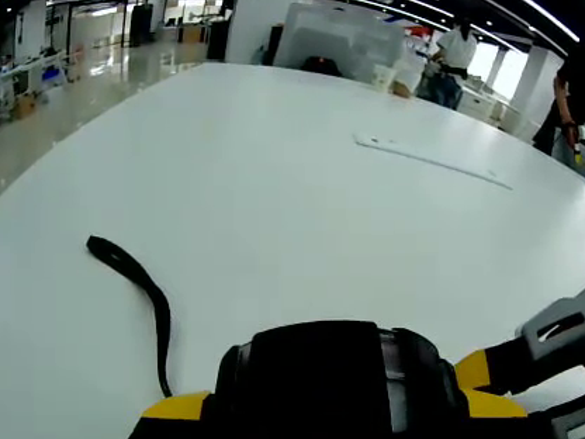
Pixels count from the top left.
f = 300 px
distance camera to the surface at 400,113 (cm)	65.9
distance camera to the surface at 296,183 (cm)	30.3
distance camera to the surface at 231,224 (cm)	24.0
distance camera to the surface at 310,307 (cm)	18.4
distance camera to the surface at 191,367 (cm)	14.1
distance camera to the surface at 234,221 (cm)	24.2
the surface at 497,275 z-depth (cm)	23.2
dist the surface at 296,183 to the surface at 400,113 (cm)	49.0
